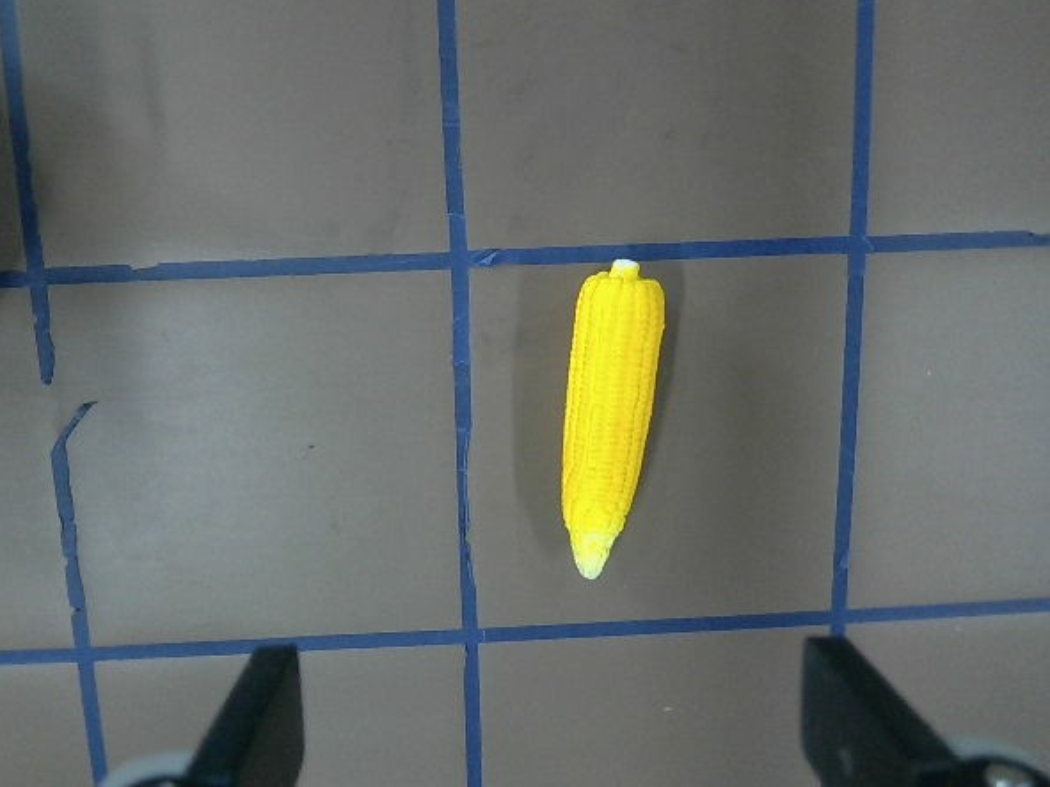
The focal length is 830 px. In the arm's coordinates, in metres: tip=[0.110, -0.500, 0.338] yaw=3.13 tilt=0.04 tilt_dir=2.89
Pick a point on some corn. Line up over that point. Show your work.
Corn: at (617, 333)
Where the gripper would land: (487, 395)
Error right in the picture ≈ 0.070 m
Error up in the picture ≈ 0.040 m
Picture right, in the arm's axes = (cos(yaw), sin(yaw)) = (cos(3.13), sin(3.13)) = (-1.000, 0.012)
Picture up, in the arm's axes = (-sin(yaw), cos(yaw)) = (-0.012, -1.000)
Move = error right × picture right + error up × picture up = 0.070 × (-1.000, 0.012) + 0.040 × (-0.012, -1.000) = (-0.070, -0.039) m
Target = tip + move = (0.110, -0.500) + (-0.070, -0.039) = (0.040, -0.539) m
Length of the move = √((-0.070)² + (-0.039)²) = 0.080 m
Lined up already (within 0.02 m)? 0.080 ≥ 0.02, so no
